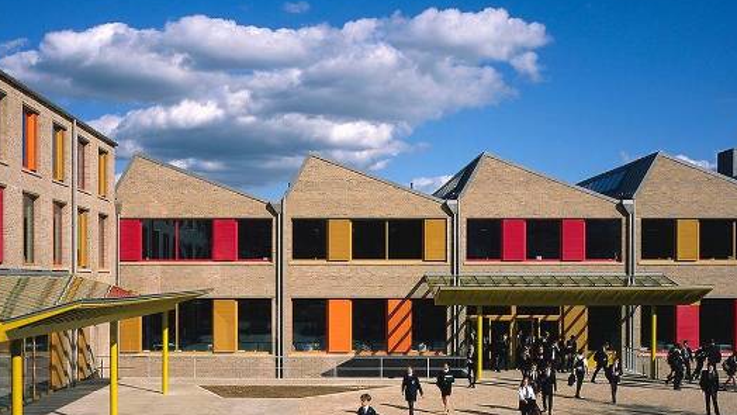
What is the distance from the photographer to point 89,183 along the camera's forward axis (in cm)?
3320

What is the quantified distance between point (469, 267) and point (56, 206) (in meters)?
16.0

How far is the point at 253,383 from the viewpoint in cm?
3156

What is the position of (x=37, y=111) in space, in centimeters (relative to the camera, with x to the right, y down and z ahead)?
(-1125, -326, 2843)

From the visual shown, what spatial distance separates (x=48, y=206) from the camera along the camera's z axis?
29.2 m

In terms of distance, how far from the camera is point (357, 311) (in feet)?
112

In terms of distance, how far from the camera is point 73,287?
23.9 metres

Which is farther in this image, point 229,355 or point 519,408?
point 229,355

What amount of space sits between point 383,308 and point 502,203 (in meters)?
6.54

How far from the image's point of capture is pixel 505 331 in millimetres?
34323

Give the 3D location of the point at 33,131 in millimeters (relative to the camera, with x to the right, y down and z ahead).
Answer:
(-11387, -2586, 28434)

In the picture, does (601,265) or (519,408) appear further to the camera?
(601,265)

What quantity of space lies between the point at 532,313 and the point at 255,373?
1159 cm

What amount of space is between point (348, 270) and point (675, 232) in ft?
44.8

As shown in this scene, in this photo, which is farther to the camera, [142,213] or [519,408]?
[142,213]

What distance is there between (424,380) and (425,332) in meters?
3.15

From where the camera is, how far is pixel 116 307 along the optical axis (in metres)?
18.5

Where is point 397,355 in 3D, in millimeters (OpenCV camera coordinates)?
(1175, 5982, 33862)

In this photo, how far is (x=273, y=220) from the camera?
34.3m

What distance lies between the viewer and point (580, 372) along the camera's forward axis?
26467 millimetres

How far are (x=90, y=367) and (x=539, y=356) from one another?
17.2 meters
